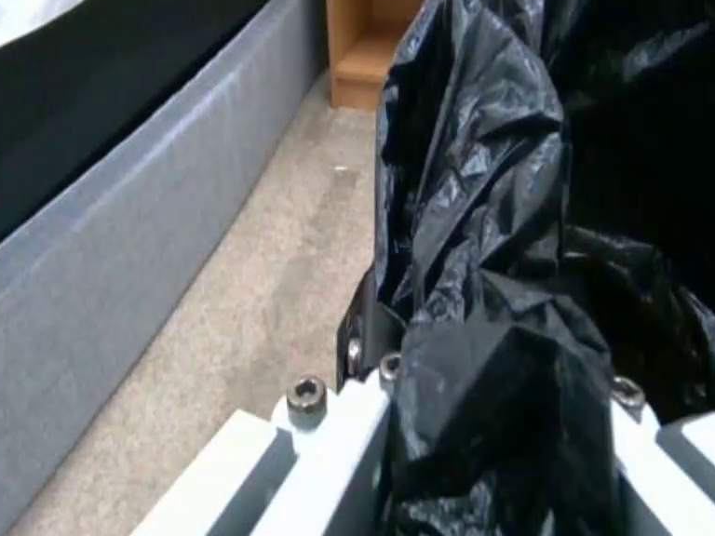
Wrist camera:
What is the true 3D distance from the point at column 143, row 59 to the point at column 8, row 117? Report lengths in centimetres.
18.0cm
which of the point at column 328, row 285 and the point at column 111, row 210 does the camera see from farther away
the point at column 328, row 285
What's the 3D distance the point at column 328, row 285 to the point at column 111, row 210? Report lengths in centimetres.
28.4cm
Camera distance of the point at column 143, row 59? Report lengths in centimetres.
57.8cm
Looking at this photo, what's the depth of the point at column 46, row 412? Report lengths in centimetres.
48.1cm
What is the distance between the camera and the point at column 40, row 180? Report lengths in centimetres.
47.1cm
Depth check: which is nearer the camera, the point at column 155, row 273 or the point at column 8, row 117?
the point at column 8, row 117
